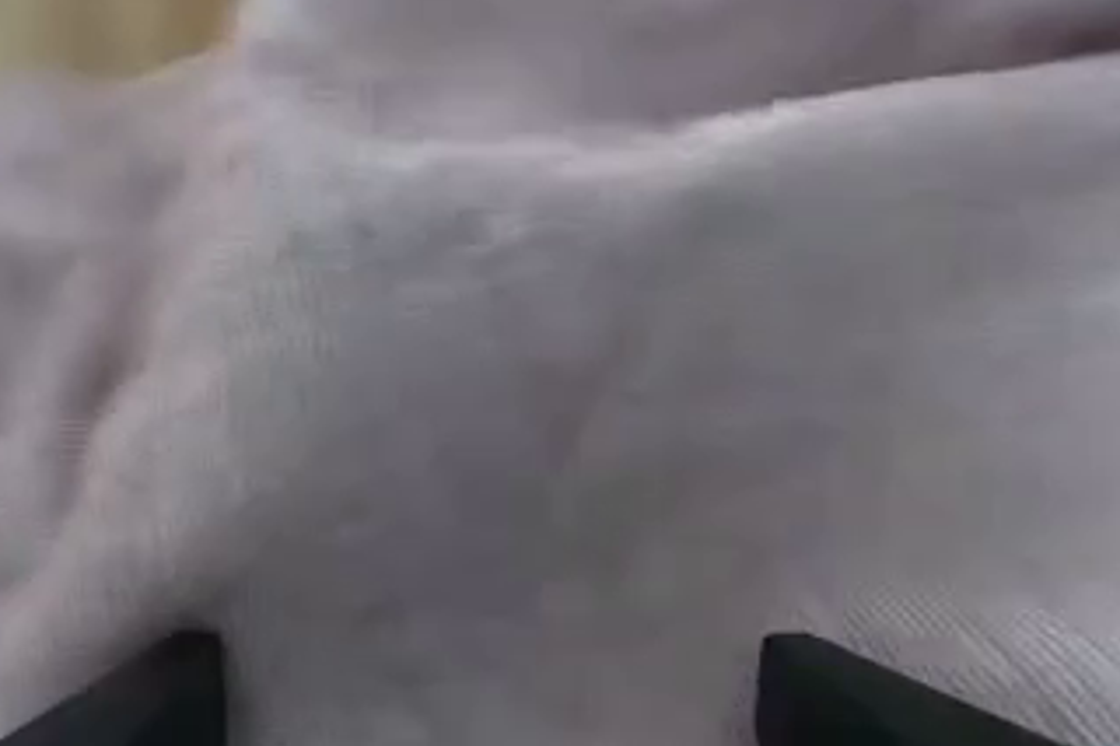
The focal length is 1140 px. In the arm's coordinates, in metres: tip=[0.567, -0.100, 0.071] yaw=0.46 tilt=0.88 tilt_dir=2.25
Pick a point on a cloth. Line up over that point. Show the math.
Cloth: pixel (467, 660)
Spot straight below the gripper: (520, 711)
Gap right in the image ≈ -0.005 m
Gap up in the image ≈ 0.006 m
Image right, in the arm's axes = (cos(yaw), sin(yaw)) = (cos(0.46), sin(0.46)) = (0.896, 0.444)
Image up, in the arm's axes = (-sin(yaw), cos(yaw)) = (-0.444, 0.896)
Move = gap right * image right + gap up * image up = -0.005 * (0.896, 0.444) + 0.006 * (-0.444, 0.896) = (-0.007, 0.003) m
Target = tip + move = (0.567, -0.100) + (-0.007, 0.003) = (0.560, -0.097) m
Length of the move = sqrt((-0.007)^2 + 0.003^2) = 0.008 m
Lined up to begin with (within 0.02 m)? 0.008 < 0.02, so yes
